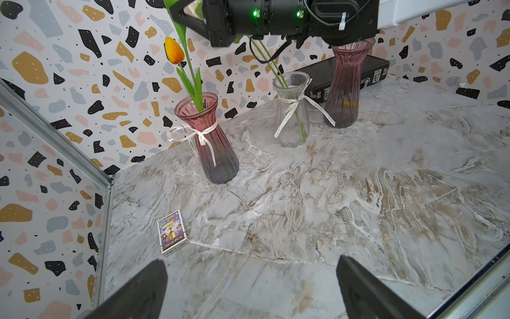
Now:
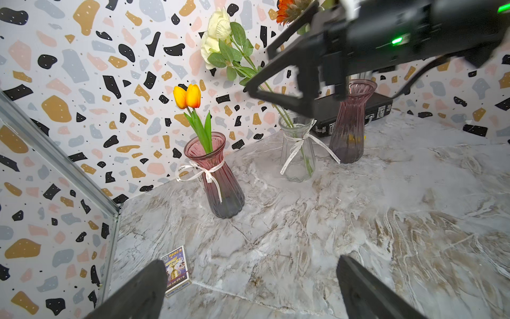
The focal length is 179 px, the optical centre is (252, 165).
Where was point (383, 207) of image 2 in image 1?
[374, 167]
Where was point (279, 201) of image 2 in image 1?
[273, 166]
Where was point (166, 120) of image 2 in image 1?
[154, 84]
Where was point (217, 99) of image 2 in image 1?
[208, 61]
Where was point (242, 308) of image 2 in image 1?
[239, 261]
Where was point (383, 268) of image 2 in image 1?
[372, 221]
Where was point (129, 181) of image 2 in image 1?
[119, 151]
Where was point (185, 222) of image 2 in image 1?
[180, 189]
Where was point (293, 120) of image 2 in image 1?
[288, 81]
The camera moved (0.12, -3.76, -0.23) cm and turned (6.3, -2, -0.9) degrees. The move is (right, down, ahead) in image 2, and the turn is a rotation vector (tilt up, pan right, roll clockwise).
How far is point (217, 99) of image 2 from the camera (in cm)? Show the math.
In image 1: (208, 61)
Lens distortion: small, but non-square pixels can throw off triangulation
Depth ≈ 64.1 cm
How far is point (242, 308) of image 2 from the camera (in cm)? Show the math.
In image 1: (239, 261)
Lens distortion: small, but non-square pixels can throw off triangulation
Depth ≈ 34.8 cm
